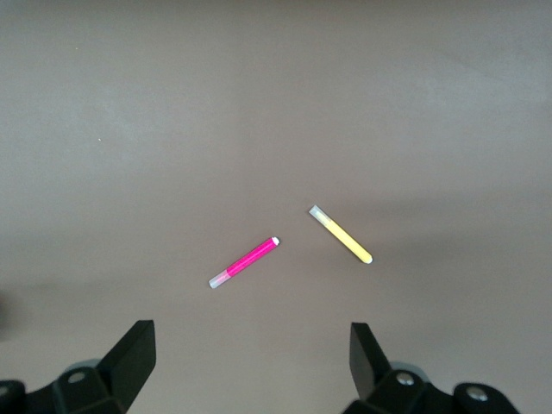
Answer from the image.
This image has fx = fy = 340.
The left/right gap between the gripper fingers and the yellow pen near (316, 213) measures 0.076 m to the right.
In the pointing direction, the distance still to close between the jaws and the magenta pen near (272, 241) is 0.369 m.
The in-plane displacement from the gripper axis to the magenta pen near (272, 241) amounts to 0.006 m to the right and 0.037 m down.
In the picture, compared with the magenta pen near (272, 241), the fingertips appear lower.
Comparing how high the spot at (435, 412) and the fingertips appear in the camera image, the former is lower.
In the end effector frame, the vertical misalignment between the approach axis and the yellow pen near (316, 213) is 0.009 m up.
